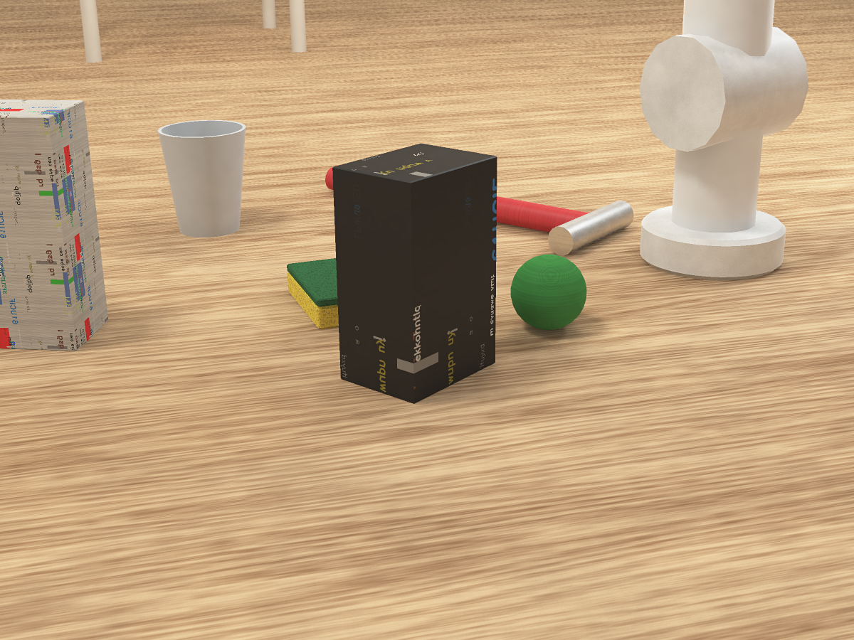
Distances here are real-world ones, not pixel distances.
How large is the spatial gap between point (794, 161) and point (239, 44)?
132.5cm

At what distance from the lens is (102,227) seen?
1178 millimetres

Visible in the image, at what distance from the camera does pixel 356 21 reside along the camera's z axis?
2.730 m

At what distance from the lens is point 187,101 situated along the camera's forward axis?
1.816 meters

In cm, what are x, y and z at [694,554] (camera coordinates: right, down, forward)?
(13.6, 11.9, 61.0)

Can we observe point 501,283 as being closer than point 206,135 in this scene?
Yes

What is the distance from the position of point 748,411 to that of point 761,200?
530mm

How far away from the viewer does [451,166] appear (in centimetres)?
76.8

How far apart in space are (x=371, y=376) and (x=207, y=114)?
39.72 inches

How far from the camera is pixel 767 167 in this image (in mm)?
1382

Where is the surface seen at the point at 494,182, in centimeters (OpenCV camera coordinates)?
(4.5, -9.1, 79.7)

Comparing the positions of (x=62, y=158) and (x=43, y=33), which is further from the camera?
(x=43, y=33)

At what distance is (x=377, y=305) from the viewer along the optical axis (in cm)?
77.9

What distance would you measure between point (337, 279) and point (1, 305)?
25.9 centimetres

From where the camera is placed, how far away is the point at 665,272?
103.2cm

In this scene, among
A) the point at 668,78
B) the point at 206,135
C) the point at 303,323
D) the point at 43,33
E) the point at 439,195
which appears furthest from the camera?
the point at 43,33

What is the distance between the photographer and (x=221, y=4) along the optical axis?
10.188ft
